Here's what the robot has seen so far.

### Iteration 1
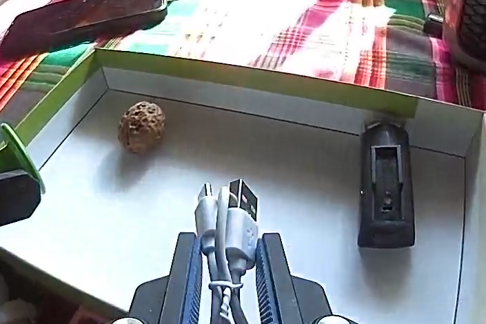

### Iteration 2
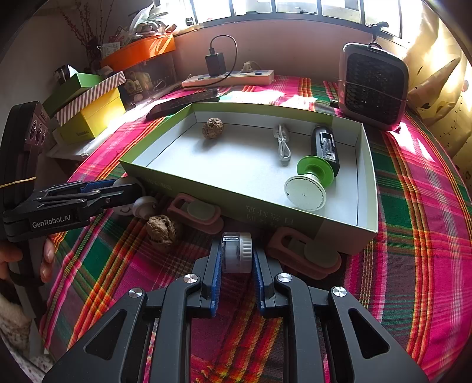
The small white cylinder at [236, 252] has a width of 1.8 centimetres.
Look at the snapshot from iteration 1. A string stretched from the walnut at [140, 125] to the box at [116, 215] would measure 5.0 centimetres.
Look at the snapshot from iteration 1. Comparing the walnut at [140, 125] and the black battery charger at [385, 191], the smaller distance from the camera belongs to the black battery charger.
